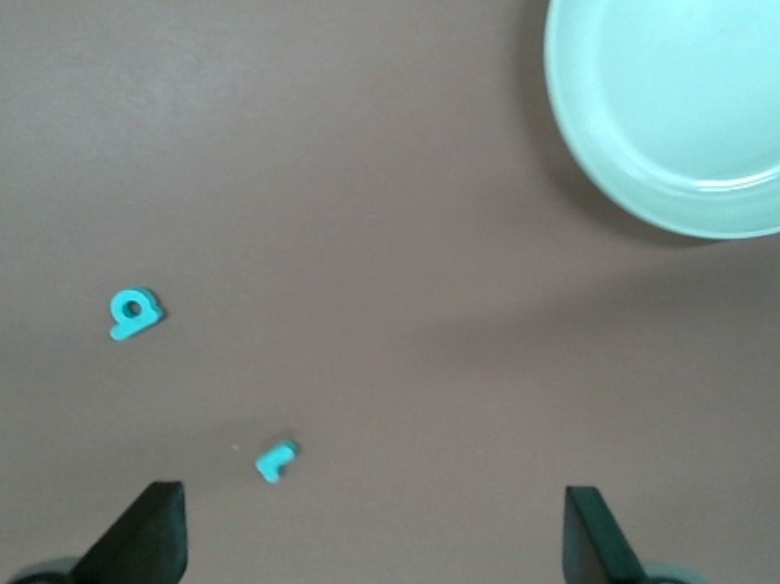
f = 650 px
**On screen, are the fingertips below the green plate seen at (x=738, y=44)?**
yes

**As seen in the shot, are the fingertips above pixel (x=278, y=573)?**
yes

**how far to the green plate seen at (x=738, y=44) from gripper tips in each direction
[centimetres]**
right: 17.7, up: 15.3 and forward: 19.0

